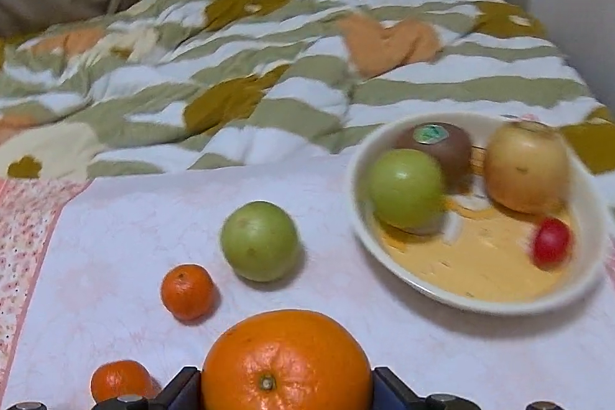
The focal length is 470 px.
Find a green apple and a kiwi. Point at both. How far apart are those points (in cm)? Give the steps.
Green apple: pixel (407, 189), depth ≈ 29.7 cm
Kiwi: pixel (435, 145), depth ≈ 32.3 cm
Offset in the image plane ≈ 4.9 cm
Depth offset = 32.3 − 29.7 = 2.6 cm
Total distance = √(offset in the image plane² + depth offset²) = √(4.9² + 2.6²) = 5.5 cm
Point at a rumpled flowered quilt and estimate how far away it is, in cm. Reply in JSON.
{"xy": [152, 89], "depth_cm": 82.0}
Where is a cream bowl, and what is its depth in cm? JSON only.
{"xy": [482, 307], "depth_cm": 25.0}
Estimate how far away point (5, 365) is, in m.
0.303
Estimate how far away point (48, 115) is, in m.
0.845
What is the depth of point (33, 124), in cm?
84.0
